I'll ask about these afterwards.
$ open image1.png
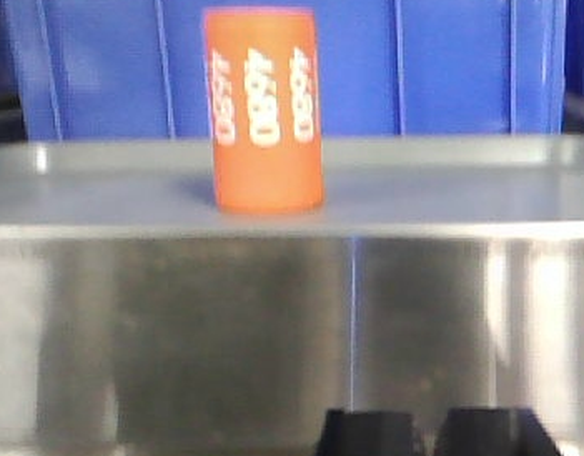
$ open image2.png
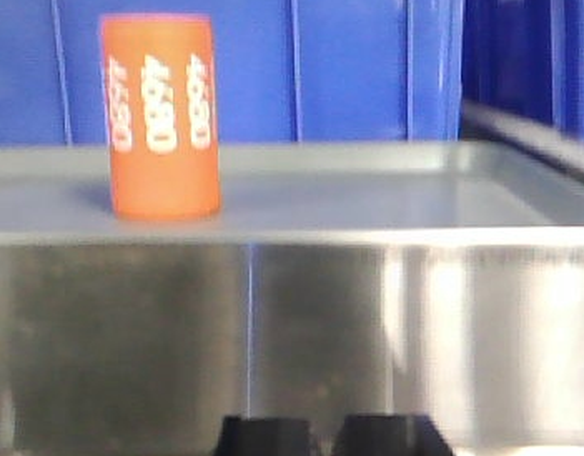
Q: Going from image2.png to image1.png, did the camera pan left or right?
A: left
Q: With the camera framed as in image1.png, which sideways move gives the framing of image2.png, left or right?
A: right
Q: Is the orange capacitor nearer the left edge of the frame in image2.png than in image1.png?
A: yes
